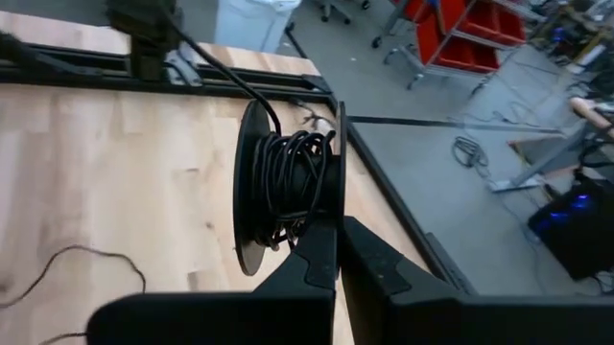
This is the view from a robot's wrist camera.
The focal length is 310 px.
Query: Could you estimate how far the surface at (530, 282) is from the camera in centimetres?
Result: Approximately 184.0 centimeters
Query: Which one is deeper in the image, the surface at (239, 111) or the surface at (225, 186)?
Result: The surface at (239, 111)
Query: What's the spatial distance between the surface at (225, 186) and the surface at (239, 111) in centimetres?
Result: Approximately 18.1 centimeters
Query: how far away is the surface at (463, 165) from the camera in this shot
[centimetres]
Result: Approximately 243.8 centimeters
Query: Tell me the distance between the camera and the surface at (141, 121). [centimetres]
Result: Approximately 47.2 centimeters
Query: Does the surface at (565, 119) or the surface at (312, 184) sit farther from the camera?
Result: The surface at (565, 119)
